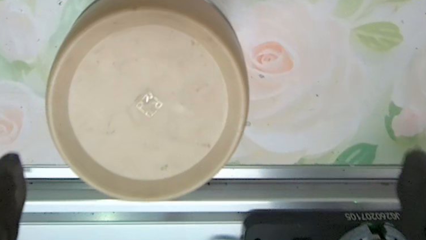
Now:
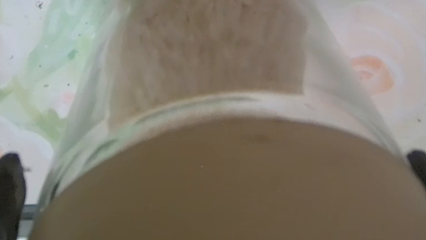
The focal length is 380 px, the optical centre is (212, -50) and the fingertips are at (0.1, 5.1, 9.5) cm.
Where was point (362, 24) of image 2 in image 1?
[264, 18]
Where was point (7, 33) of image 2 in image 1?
[37, 22]
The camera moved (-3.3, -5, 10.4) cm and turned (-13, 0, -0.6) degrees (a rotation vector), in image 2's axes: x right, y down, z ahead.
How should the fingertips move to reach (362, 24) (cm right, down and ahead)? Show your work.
In image 1: (264, 18)
Lens distortion: small
Corrected for the turn = (264, 18) rotated by (13, 0, 0.6) degrees = (263, -68)
Disparity in x = 263 - 362 = -99 px
Pixels from centre = 263 - 212 = 51 px
Depth = (focal length * move right - pixels from centre * move ahead) / disparity = (380 * (-3.3) - 51 * 10.4) / (-99) = (-1254 - 530.4) / (-99) = -1784.4 / (-99) = 18.0 cm
Right of the camera: about 7.1 cm
Down from the camera: about 3.3 cm
From the fingertips = (right, down, depth) - fingertips = (7.1, 3.3, 18.0) - (0.1, 5.1, 9.5) = (7.0, -1.8, 8.5) cm
Is that point where the fingertips would close? no
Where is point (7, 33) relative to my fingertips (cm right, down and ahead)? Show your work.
In image 1: (37, 22)
Lens distortion: small
Corrected for the turn = (37, 22) rotated by (13, 0, 0.6) degrees = (40, -67)
Disparity in y = -67 - 33 = -100 px
Pixels from centre = -67 - (-50) = -17 px
Depth = (focal length * move down - pixels from centre * move ahead) / disparity = (380 * (-5) - (-17) * 10.4) / (-100) = (-1900 - (-176.8)) / (-100) = -1723.2 / (-100) = 17.2 cm
Right of the camera: about -9.3 cm
Down from the camera: about 3.5 cm
From the fingertips = (right, down, depth) - fingertips = (-9.3, 3.5, 17.2) - (0.1, 5.1, 9.5) = (-9.4, -1.6, 7.7) cm
Is that point where the fingertips would close? no
